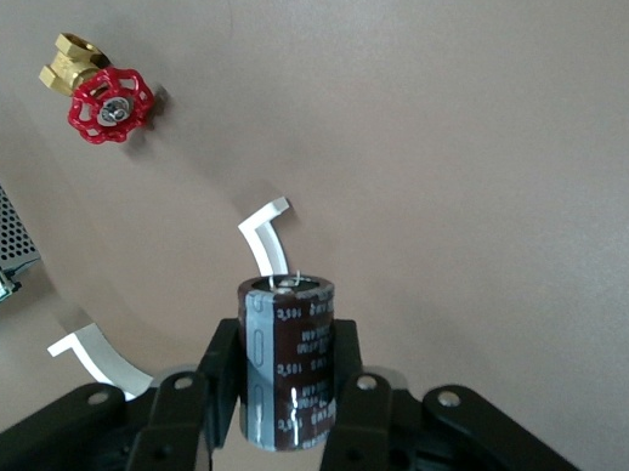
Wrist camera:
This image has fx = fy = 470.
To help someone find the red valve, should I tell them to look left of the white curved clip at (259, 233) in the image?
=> yes
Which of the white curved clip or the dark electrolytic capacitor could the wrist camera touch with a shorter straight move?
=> the dark electrolytic capacitor
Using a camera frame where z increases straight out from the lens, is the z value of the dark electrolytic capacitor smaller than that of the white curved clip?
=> yes
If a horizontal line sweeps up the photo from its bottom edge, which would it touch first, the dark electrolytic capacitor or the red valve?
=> the dark electrolytic capacitor
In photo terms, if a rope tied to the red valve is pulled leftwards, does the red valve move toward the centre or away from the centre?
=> away from the centre
